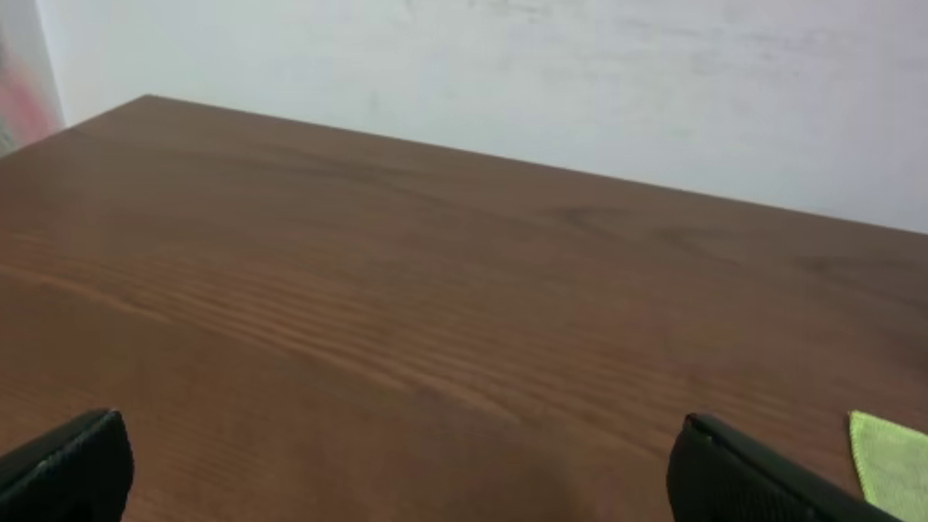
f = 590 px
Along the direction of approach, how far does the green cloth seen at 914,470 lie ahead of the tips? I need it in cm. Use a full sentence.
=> The approach depth from the fingertips to the green cloth seen at 914,470 is about 14.8 centimetres.
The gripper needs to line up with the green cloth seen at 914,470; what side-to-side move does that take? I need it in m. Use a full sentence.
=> In the left-right direction, the green cloth seen at 914,470 is displaced from the claw by 0.268 metres right.
